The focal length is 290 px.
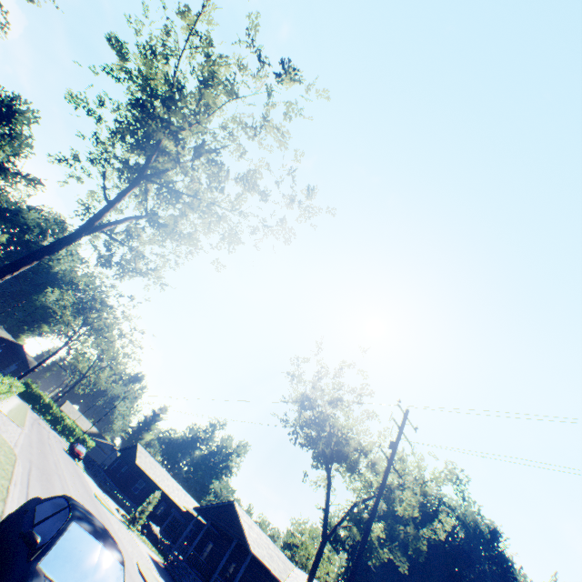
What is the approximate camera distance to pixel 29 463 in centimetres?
1597

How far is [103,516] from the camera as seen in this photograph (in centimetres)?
2111

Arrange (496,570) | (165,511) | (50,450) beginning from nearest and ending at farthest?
(50,450) → (496,570) → (165,511)

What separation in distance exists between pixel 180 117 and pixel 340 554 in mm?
56296

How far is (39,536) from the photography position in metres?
4.18

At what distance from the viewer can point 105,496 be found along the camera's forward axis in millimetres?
33562

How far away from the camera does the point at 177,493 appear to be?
154 feet

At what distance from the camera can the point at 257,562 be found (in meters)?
25.6

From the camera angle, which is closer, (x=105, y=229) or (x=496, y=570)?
(x=105, y=229)

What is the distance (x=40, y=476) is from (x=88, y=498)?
9456 mm

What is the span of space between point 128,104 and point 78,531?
22536 mm

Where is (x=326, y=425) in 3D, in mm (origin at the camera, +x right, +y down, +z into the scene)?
(3077, 11790, 25578)

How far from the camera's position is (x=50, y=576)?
3.84 meters

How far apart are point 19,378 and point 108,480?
71.7 ft

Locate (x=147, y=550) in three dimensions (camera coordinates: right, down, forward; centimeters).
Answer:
(-1232, 2233, 2503)

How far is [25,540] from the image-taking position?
405 centimetres

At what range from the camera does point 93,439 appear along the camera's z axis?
241ft

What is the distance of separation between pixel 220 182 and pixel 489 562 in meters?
53.2

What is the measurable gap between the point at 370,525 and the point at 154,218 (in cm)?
2263

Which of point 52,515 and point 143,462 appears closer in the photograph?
point 52,515

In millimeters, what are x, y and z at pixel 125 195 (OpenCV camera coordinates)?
(-9900, -5669, 17359)

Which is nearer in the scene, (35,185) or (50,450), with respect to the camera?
(50,450)

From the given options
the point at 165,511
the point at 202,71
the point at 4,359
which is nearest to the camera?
the point at 202,71
